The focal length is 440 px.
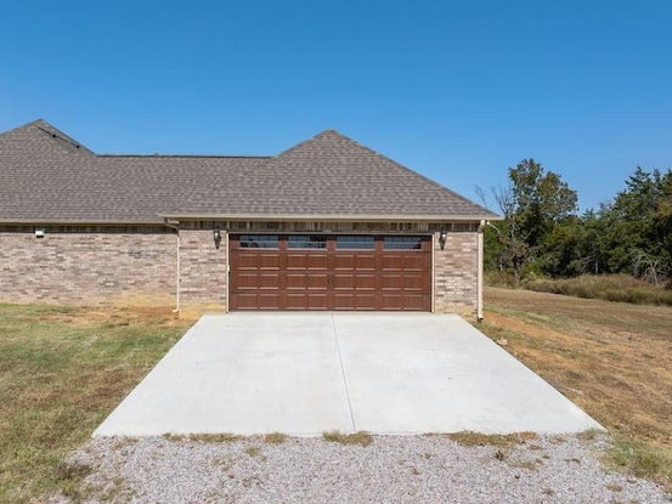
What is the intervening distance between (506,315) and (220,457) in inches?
452

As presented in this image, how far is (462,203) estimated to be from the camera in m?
12.4

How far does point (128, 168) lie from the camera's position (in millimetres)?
16428

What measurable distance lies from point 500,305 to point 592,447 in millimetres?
13810

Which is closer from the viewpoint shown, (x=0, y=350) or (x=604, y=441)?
(x=604, y=441)

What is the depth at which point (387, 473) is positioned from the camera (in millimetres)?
4317

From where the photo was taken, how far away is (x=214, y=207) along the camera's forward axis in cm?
1188

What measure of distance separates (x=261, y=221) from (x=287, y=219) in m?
0.72

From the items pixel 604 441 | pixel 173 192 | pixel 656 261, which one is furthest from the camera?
pixel 656 261

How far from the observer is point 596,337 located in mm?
11801

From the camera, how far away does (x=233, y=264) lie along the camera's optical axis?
1204cm

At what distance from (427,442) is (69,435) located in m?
4.08

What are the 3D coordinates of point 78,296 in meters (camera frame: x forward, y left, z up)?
(13.56, 7.99, -1.39)

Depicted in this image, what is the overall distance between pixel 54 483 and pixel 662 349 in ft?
41.6

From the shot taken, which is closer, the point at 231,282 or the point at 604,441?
the point at 604,441

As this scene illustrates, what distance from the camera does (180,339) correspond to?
9.47 meters

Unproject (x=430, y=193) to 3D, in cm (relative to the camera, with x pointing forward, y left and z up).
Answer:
(1273, -273, 169)

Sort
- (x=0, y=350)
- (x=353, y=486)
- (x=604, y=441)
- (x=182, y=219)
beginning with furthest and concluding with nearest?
(x=182, y=219), (x=0, y=350), (x=604, y=441), (x=353, y=486)

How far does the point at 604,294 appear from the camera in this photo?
79.8 ft

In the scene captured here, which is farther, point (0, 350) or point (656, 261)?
point (656, 261)

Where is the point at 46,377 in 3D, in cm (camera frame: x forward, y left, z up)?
(696, 461, -199)

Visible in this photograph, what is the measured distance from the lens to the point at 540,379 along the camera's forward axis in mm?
7292

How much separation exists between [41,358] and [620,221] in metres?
38.9
